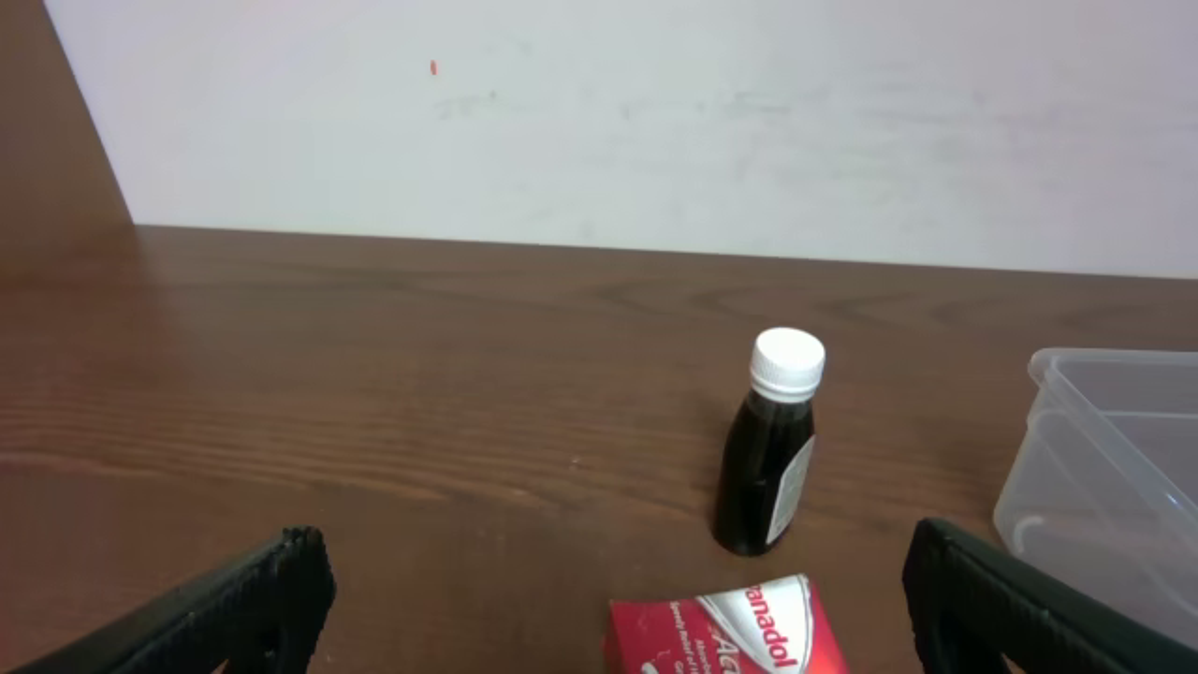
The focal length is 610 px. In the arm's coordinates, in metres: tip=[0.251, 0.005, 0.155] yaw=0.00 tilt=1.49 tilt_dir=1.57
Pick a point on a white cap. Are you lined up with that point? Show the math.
White cap: at (788, 364)
Spot straight below the gripper: below the picture
Error right in the picture ≈ 0.079 m
Error up in the picture ≈ 0.147 m
Picture right, in the arm's axes = (cos(yaw), sin(yaw)) = (cos(0.00), sin(0.00)) = (1.000, 0.000)
Picture up, in the arm's axes = (-sin(yaw), cos(yaw)) = (0.000, 1.000)
Move = error right · picture right + error up · picture up = 0.079 · (1.000, 0.000) + 0.147 · (0.000, 1.000) = (0.079, 0.147) m
Target = tip + move = (0.251, 0.005) + (0.079, 0.147) = (0.330, 0.152) m
Length of the move = √(0.079² + 0.147²) = 0.167 m
Lined up (within 0.02 m)? 0.167 ≥ 0.02, so no
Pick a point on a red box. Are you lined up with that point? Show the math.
Red box: at (729, 635)
Spot straight below the gripper: below the picture
Error right in the picture ≈ 0.053 m
Error up in the picture ≈ 0.073 m
Picture right, in the arm's axes = (cos(yaw), sin(yaw)) = (cos(0.00), sin(0.00)) = (1.000, 0.000)
Picture up, in the arm's axes = (-sin(yaw), cos(yaw)) = (0.000, 1.000)
Move = error right · picture right + error up · picture up = 0.053 · (1.000, 0.000) + 0.073 · (0.000, 1.000) = (0.053, 0.073) m
Target = tip + move = (0.251, 0.005) + (0.053, 0.073) = (0.304, 0.078) m
Length of the move = √(0.053² + 0.073²) = 0.090 m
Lined up (within 0.02 m)? 0.090 ≥ 0.02, so no
